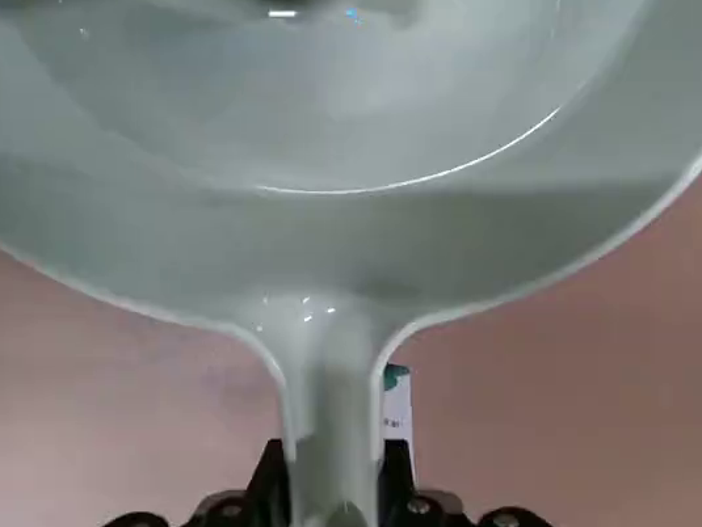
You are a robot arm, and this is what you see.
When pixel x=180, y=414 and pixel x=564, y=121 are compared by camera distance, the farther is pixel x=180, y=414.
The segment joining pixel x=496, y=133 and pixel x=244, y=247 has a length of 9.1 cm.
From where the picture was taken, pixel x=244, y=247 is about 15.9 cm away.
From pixel x=180, y=414 to pixel x=3, y=155 it is 15.5 cm.
